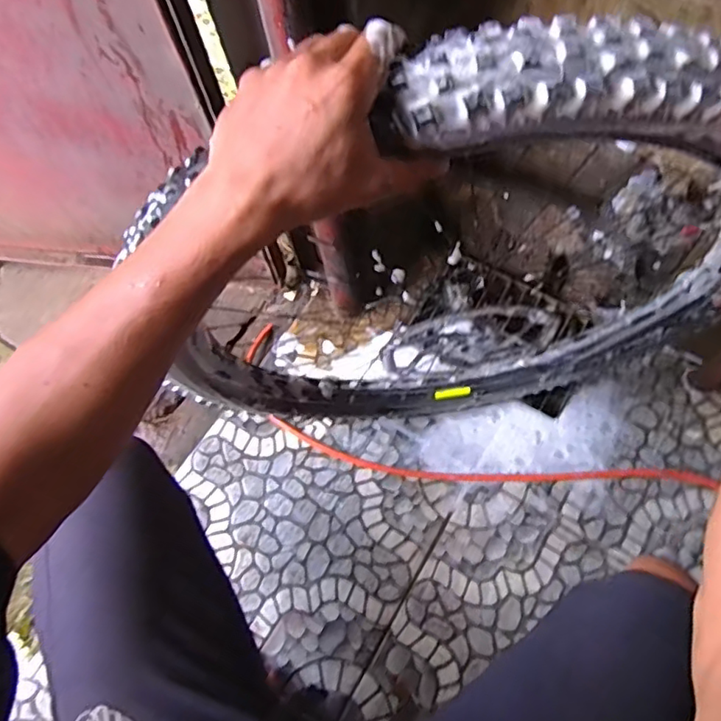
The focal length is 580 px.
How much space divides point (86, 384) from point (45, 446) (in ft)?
0.134

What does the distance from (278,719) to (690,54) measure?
61.3 cm

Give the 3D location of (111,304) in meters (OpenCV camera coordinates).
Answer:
(-0.135, -0.031, 0.316)

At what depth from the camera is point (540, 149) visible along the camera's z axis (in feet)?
2.859

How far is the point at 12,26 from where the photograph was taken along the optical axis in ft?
1.972

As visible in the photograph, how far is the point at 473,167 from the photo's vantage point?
932 mm

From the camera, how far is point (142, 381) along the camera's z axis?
13.37 inches

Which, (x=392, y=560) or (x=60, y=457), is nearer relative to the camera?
(x=60, y=457)

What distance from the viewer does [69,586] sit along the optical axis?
0.553 m

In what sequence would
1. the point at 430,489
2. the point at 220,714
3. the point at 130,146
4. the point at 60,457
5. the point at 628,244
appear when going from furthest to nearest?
the point at 430,489 → the point at 628,244 → the point at 130,146 → the point at 220,714 → the point at 60,457

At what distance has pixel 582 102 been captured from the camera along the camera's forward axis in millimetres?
322

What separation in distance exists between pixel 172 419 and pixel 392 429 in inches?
14.78

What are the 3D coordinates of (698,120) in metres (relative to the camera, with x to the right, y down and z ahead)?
(0.211, -0.150, 0.347)

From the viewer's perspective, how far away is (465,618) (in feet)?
2.748

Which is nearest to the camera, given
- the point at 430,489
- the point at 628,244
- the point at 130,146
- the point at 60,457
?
the point at 60,457

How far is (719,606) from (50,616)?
20.79 inches

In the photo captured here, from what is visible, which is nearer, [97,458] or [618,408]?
[97,458]

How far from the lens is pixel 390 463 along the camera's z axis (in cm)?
92.6

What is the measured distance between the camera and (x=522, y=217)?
0.941m

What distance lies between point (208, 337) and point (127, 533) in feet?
0.679

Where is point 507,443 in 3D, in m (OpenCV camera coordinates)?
(0.234, 0.131, 0.929)

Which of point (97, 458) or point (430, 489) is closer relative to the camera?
point (97, 458)

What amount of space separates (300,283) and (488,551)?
0.558 metres
